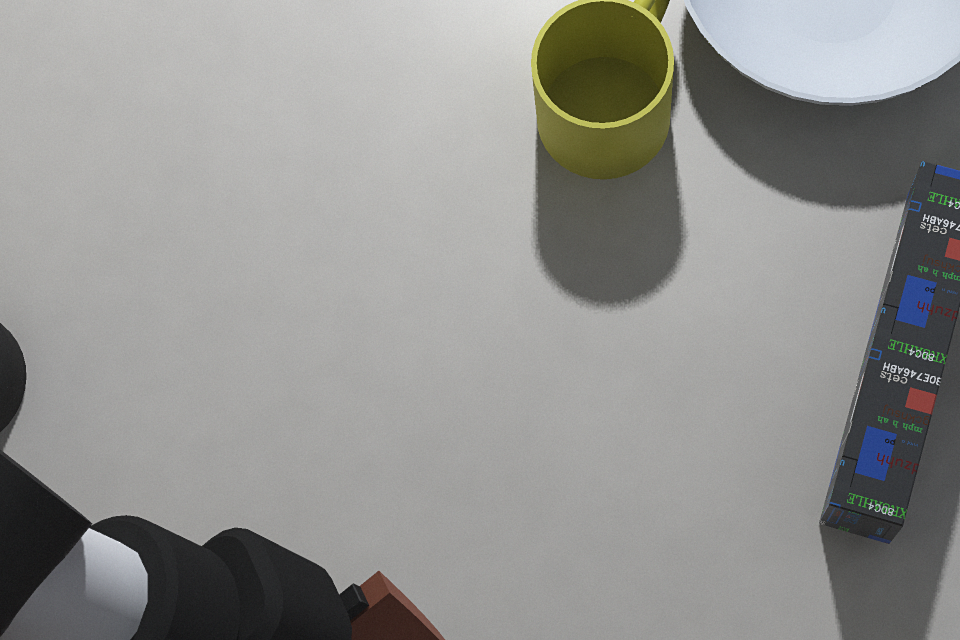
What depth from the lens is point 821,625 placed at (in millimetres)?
1036

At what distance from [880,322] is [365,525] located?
0.950 ft

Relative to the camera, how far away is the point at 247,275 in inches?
43.66

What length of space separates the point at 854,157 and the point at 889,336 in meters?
0.129

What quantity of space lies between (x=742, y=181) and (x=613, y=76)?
0.094 meters

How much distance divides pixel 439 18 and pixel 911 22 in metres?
0.265

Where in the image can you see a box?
(901, 364)

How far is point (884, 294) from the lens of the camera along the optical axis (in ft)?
3.410

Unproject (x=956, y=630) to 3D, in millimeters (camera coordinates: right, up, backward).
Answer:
(245, -160, -1031)

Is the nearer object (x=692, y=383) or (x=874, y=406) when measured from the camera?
(x=874, y=406)

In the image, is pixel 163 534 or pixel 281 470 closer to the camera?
pixel 163 534

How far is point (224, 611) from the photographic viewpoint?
72.1cm

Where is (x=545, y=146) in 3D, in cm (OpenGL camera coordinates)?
(3.6, 9.6, -111.4)

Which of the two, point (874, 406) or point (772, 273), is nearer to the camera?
point (874, 406)

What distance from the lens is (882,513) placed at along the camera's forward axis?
0.995 metres

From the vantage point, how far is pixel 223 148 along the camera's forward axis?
3.709 feet

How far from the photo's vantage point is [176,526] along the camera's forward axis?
1.073m

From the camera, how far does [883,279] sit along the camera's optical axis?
3.556 feet
